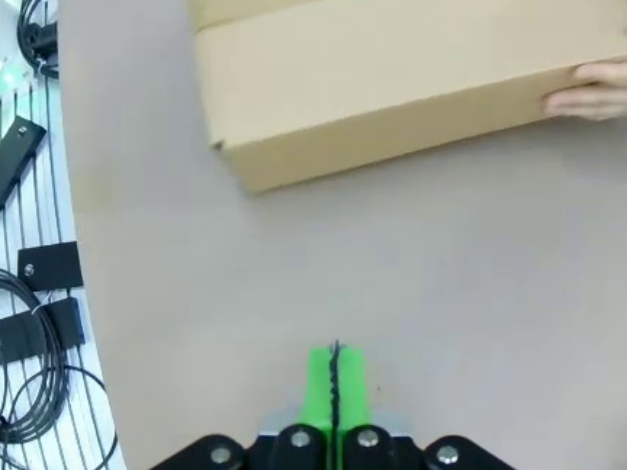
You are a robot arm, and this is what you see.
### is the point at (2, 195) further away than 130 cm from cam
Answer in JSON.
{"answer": false}

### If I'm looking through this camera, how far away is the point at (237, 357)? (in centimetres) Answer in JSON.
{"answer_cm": 43.5}

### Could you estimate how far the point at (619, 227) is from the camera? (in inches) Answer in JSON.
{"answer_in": 17.0}

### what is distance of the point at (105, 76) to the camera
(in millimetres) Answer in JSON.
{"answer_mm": 519}

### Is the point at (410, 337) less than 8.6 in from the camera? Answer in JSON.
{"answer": false}

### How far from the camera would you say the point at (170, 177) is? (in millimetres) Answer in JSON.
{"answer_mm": 480}

